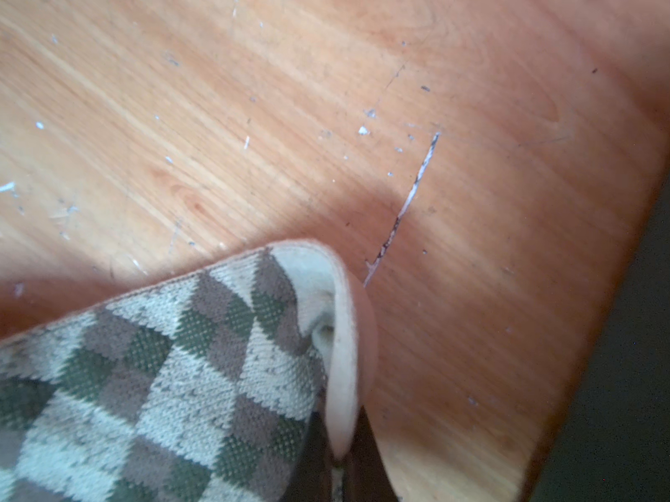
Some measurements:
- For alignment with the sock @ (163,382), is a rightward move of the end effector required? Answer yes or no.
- no
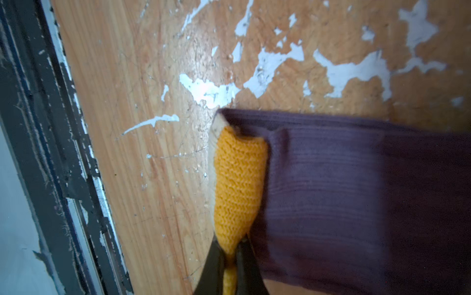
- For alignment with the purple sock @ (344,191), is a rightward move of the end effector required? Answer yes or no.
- yes
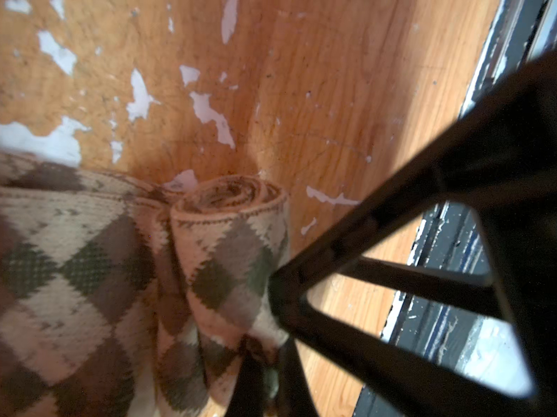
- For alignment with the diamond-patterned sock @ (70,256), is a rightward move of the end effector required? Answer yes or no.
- no
